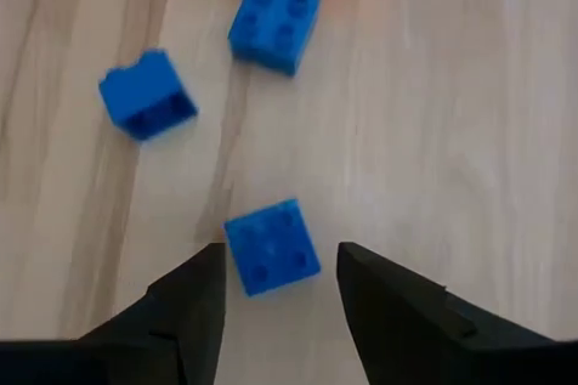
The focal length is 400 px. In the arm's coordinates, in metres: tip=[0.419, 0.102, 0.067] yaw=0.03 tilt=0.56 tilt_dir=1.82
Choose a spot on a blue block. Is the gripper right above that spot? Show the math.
Blue block: pixel (271, 249)
Where the gripper would land: (293, 260)
Gap right in the image ≈ -0.008 m
Gap up in the image ≈ 0.004 m
Image right, in the arm's axes = (cos(yaw), sin(yaw)) = (cos(0.03), sin(0.03)) = (1.000, 0.030)
Image up, in the arm's axes = (-sin(yaw), cos(yaw)) = (-0.030, 1.000)
Move = gap right × image right + gap up × image up = -0.008 × (1.000, 0.030) + 0.004 × (-0.030, 1.000) = (-0.008, 0.004) m
New position = tip + move = (0.419, 0.102) + (-0.008, 0.004) = (0.411, 0.106) m
Distance to move = √((-0.008)² + 0.004²) = 0.009 m
Lined up (within 0.02 m)? 0.009 < 0.02, so yes
